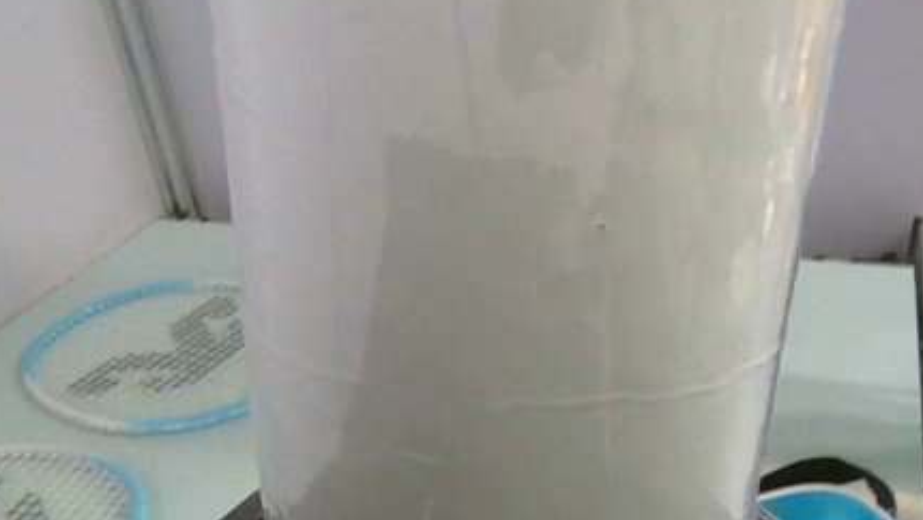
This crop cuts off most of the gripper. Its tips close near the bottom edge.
<question>The gripper needs to line up with the long white tube at 522,46; what side-to-side move does that take? (Unit: centimeters) Leave out the unit. Count right as positive.</question>
<answer>+0.2</answer>
<question>How far is the long white tube at 522,46 from me, looking through this camera? (Unit: centimeters) Leave out the unit.</question>
<answer>6.6</answer>
